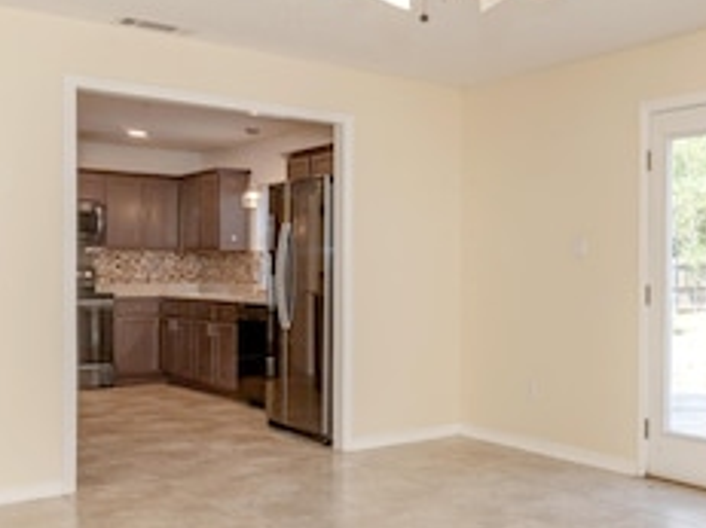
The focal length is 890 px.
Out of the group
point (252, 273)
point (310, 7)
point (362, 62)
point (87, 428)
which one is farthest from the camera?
point (252, 273)

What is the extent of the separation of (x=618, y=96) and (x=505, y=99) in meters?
1.11

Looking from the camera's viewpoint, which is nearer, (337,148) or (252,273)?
(337,148)

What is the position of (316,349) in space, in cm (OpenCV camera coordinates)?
(-22, 62, 660)

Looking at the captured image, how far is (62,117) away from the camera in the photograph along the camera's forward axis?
5.33 m

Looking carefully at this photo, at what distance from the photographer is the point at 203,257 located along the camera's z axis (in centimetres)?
1092

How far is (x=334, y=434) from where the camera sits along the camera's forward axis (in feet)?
20.8

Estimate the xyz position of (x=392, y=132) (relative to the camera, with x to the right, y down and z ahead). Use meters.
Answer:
(0.32, -0.93, 6.45)

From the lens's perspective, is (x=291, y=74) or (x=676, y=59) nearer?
(x=676, y=59)

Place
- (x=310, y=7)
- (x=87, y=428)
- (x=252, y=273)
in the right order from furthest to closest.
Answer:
(x=252, y=273) → (x=87, y=428) → (x=310, y=7)

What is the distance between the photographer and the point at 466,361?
6.66 meters

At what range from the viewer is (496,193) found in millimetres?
6358

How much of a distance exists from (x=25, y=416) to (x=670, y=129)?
3.91m

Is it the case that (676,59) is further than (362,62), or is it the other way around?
(362,62)

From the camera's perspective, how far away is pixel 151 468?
5885mm

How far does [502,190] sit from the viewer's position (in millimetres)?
6299

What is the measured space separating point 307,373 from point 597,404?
2257 mm

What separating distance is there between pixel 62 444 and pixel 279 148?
180 inches

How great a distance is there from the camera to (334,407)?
6.37 meters

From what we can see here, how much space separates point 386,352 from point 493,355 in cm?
77

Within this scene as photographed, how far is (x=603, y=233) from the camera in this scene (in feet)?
17.8

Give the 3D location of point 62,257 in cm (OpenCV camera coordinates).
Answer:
(-152, -2, 533)

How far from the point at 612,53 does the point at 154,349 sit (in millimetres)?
6480
